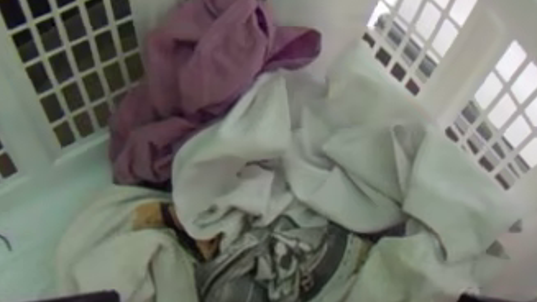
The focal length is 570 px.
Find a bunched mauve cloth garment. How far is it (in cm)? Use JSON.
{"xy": [209, 58], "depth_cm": 42.3}
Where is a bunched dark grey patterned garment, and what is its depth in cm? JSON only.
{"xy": [258, 289], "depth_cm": 41.1}
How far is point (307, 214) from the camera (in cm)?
43.1
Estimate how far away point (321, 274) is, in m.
0.41
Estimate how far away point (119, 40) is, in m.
0.46
